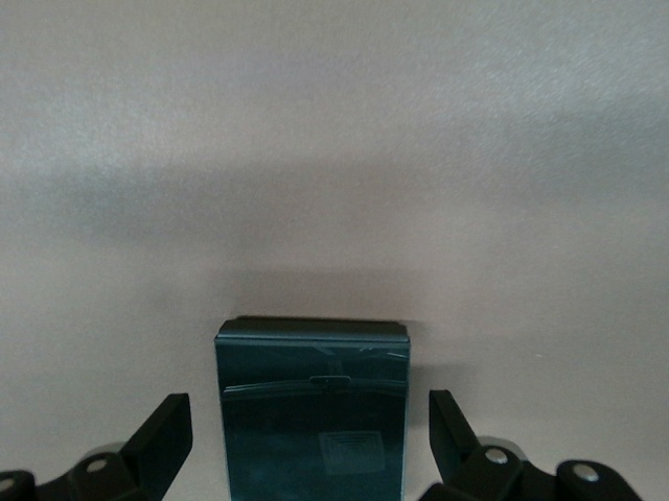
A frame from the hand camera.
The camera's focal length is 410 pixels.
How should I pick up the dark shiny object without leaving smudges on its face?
Hold it gently by its side edges and keep fingers off the shiny face.

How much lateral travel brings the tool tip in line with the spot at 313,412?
Roughly 0.2cm right for the spot at 313,412.

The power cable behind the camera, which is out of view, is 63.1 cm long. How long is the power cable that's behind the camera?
63.1 cm

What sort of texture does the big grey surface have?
Fine-grained with a soft metallic sheen

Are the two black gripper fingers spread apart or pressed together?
They are spread apart.

